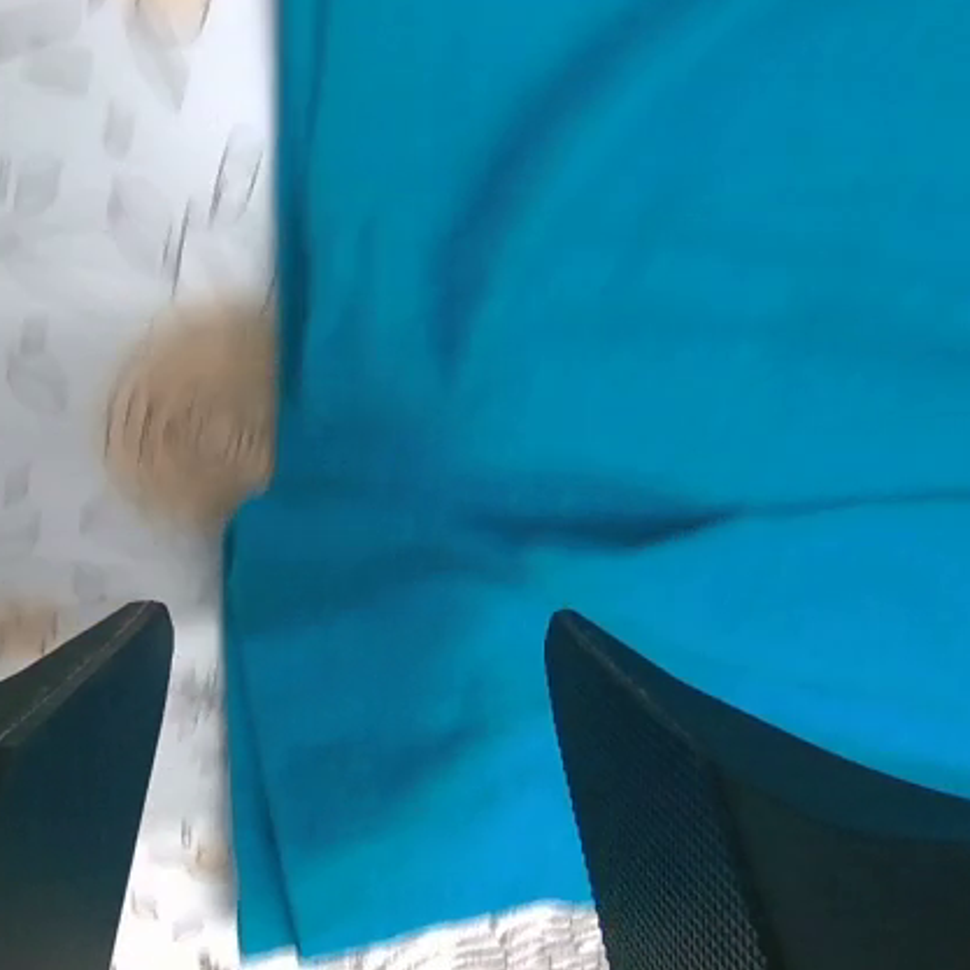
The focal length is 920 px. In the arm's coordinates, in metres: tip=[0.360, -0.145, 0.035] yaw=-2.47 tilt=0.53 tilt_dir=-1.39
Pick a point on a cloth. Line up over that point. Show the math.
Cloth: at (699, 275)
Going straight down, the gripper lands at: (325, 580)
Offset right in the picture ≈ 0.067 m
Offset up in the picture ≈ 0.052 m
Picture right, in the arm's axes = (cos(yaw), sin(yaw)) = (cos(-2.47), sin(-2.47)) = (-0.783, -0.622)
Picture up, in the arm's axes = (-sin(yaw), cos(yaw)) = (0.622, -0.783)
Move = offset right × picture right + offset up × picture up = 0.067 × (-0.783, -0.622) + 0.052 × (0.622, -0.783) = (-0.020, -0.082) m
Target = tip + move = (0.360, -0.145) + (-0.020, -0.082) = (0.340, -0.227) m
Length of the move = √((-0.020)² + (-0.082)²) = 0.084 m
Already lined up (within 0.02 m)? 0.084 ≥ 0.02, so no
